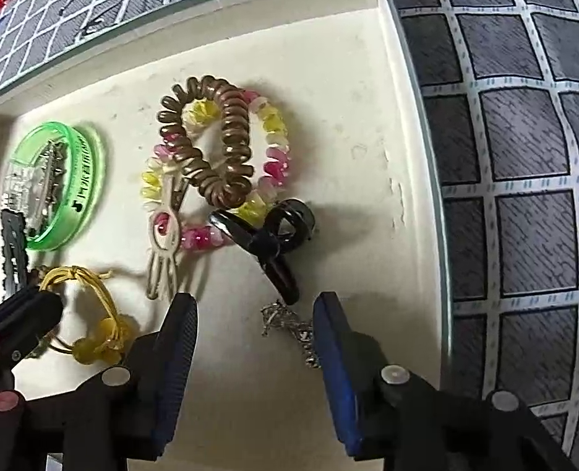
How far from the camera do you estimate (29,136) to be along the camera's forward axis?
0.185 meters

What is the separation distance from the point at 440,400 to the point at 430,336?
0.167 feet

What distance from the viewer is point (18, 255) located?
16.5 centimetres

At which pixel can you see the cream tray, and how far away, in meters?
(399,133), 0.140 meters

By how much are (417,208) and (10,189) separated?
0.224m

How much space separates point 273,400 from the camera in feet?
0.452

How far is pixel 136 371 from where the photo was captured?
0.082 metres

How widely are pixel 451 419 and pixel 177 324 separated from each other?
76mm

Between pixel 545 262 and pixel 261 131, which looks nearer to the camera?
pixel 545 262

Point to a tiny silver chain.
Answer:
(291, 331)

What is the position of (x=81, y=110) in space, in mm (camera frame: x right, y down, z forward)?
(-124, -74, 195)

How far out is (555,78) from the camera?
0.405 ft

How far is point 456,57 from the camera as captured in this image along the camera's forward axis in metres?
0.138

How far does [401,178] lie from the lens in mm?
137

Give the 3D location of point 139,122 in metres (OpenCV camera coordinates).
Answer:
(-0.076, -0.057, 0.178)

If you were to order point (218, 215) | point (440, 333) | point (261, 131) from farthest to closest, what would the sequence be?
point (261, 131) > point (218, 215) > point (440, 333)

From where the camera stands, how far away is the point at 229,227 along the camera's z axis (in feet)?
0.442

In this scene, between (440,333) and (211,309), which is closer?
(440,333)

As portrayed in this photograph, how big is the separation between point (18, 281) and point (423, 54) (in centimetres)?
23.0
